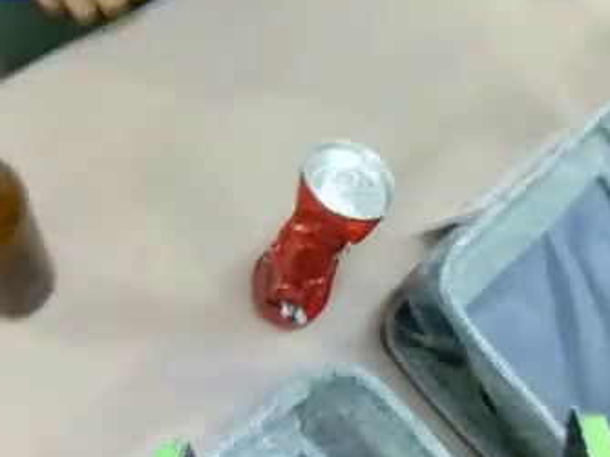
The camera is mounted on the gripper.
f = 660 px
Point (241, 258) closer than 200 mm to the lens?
no
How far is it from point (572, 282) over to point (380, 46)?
252 mm
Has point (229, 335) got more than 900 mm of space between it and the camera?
no
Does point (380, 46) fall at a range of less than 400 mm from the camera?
no
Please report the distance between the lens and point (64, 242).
421 mm
